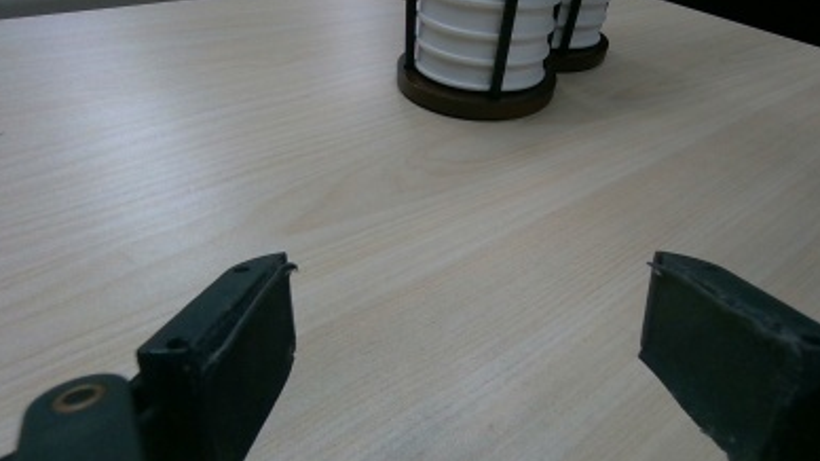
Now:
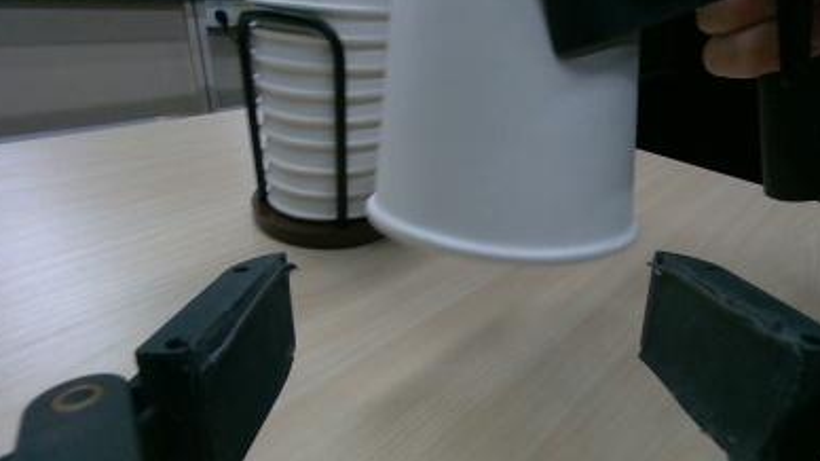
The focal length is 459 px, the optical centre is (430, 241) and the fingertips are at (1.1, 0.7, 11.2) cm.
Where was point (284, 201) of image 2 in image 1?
[434, 67]
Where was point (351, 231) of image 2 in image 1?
[505, 104]
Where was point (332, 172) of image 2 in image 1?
[494, 37]
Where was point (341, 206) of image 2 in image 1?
[497, 76]
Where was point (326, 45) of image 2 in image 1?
out of view
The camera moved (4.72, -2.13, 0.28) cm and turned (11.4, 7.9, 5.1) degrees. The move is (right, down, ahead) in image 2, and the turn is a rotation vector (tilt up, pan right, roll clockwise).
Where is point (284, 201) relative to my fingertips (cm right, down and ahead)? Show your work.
Match in image 1: (434, 67)
Lens distortion: small
Without the rotation = (434, 67) rotated by (-11.4, -7.9, -5.1) degrees = (361, 167)
Parallax in x = 361 - 284 = 77 px
Pixels from centre = 361 - 430 = -69 px
Depth = (focal length * move right - pixels from centre * move ahead) / parallax = (459 * 4.72 - (-69) * 0.28) / 77 = (2166.48 - (-19.32)) / 77 = 2185.8 / 77 = 28.4 cm
Right of the camera = (x - centre x) * depth / focal length = (284 - 430) * 28.4 / 459 = -9.0 cm
Down from the camera = (y - centre y) * depth / focal length = (201 - 241) * 28.4 / 459 = -2.5 cm
From the fingertips = (right, down, depth) - fingertips = (-9.0, -2.5, 28.4) - (1.1, 0.7, 11.2) = (-10.1, -3.2, 17.2) cm
Between the fingers? no
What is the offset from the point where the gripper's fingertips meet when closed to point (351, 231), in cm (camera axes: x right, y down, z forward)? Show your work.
Match in image 1: (505, 104)
Lens distortion: small
Without the rotation = (505, 104) rotated by (-11.4, -7.9, -5.1) degrees = (431, 197)
Parallax in x = 431 - 351 = 80 px
Pixels from centre = 431 - 430 = 1 px
Depth = (focal length * move right - pixels from centre * move ahead) / parallax = (459 * 4.72 - 1 * 0.28) / 80 = (2166.48 - 0.28) / 80 = 2166.2 / 80 = 27.1 cm
Right of the camera = (x - centre x) * depth / focal length = (351 - 430) * 27.1 / 459 = -4.7 cm
Down from the camera = (y - centre y) * depth / focal length = (231 - 241) * 27.1 / 459 = -0.6 cm
From the fingertips = (right, down, depth) - fingertips = (-4.7, -0.6, 27.1) - (1.1, 0.7, 11.2) = (-5.8, -1.3, 15.9) cm
Between the fingers? no
